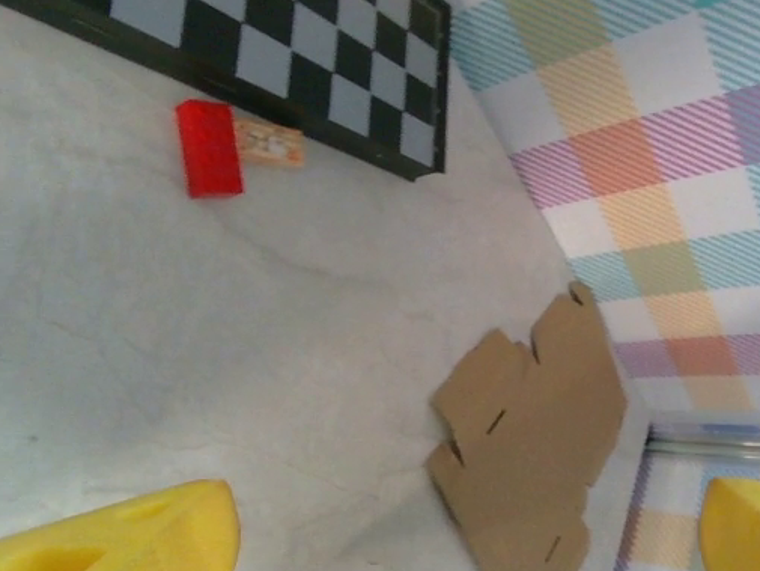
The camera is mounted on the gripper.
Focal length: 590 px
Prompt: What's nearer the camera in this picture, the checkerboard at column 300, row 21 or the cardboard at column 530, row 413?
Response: checkerboard

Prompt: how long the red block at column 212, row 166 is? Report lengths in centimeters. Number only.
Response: 6.4

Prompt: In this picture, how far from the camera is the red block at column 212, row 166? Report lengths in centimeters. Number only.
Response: 39.9

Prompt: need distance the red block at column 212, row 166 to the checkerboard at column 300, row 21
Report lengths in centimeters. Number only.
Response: 13.4

